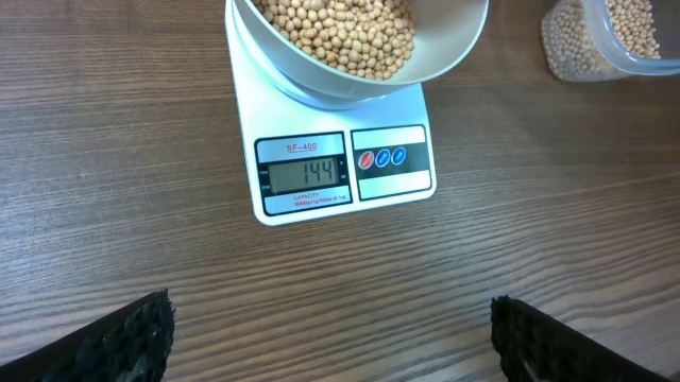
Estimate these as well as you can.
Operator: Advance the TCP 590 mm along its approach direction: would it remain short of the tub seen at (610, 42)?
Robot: No.
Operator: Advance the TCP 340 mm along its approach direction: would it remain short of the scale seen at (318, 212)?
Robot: No.
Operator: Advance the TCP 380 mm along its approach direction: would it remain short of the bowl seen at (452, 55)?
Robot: No.
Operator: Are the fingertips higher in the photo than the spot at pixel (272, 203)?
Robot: No.
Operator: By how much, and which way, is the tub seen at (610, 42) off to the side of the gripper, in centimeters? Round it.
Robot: Something like 24 cm right.
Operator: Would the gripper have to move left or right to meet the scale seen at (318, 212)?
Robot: Left for the scale seen at (318, 212).
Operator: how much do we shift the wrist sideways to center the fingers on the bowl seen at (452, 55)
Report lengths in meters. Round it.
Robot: 0.07 m right, roughly.
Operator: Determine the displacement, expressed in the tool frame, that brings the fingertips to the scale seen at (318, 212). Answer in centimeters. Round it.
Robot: Move the gripper 2 cm left, 5 cm down and 15 cm forward.
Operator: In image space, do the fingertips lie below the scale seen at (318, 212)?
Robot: Yes.
